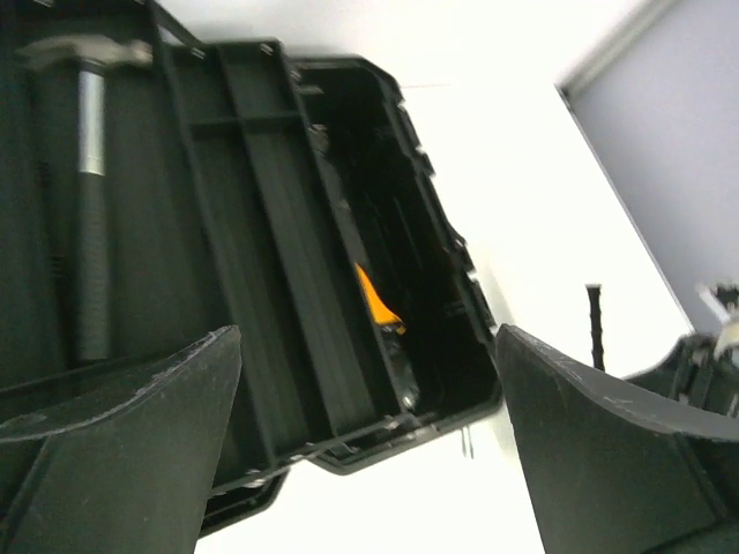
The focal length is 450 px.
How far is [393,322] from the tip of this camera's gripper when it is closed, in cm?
34.0

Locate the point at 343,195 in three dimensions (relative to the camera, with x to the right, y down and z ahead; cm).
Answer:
(-3.8, -10.9, 58.0)

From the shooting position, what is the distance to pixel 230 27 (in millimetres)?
472

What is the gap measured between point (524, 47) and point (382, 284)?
1.546ft

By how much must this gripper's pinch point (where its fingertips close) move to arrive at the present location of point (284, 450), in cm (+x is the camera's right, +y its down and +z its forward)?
(-6.0, 10.1, 16.3)

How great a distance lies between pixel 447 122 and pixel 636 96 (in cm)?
37.0

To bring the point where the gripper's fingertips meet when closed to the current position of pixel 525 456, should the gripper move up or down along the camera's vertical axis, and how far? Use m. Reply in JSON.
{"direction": "down", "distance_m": 0.029}

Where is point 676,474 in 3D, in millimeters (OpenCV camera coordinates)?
(41, 27, 61)

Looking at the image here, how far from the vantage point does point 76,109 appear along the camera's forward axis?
320 mm

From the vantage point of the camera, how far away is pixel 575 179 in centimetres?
77.0

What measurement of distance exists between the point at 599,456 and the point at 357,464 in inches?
12.47

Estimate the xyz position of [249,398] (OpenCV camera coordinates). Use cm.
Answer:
(-7.4, 7.1, 27.0)

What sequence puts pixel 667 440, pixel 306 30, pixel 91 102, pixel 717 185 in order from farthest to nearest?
pixel 717 185 > pixel 306 30 > pixel 91 102 > pixel 667 440

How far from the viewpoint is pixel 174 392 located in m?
0.098

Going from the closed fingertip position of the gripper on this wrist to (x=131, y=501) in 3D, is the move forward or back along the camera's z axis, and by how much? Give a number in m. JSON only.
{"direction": "back", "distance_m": 0.069}

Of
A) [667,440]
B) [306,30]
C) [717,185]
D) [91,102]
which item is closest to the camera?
[667,440]

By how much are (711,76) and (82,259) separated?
2.860 feet

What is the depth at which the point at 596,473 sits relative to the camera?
0.271ft

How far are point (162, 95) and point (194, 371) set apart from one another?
1.001 ft

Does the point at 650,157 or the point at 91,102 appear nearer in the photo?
the point at 91,102

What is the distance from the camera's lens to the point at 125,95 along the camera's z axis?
1.092ft

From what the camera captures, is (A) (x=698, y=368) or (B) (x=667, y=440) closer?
(B) (x=667, y=440)

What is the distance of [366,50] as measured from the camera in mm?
585

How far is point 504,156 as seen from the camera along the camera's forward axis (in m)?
0.726

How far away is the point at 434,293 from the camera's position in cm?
49.7

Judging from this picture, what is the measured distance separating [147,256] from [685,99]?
32.91 inches

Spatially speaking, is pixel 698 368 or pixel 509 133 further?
pixel 509 133
